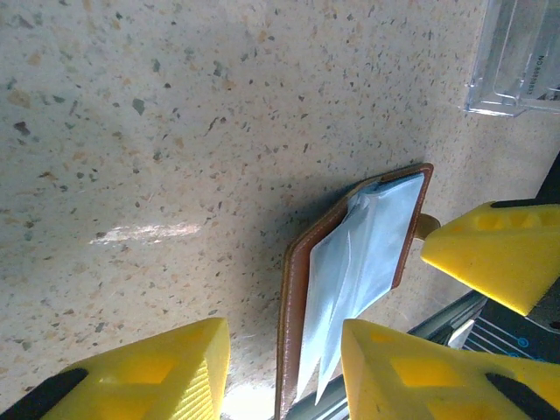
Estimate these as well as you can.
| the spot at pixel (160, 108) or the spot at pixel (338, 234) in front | the spot at pixel (160, 108) |
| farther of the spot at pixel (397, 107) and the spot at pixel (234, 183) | the spot at pixel (397, 107) |
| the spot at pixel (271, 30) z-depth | 113 millimeters |
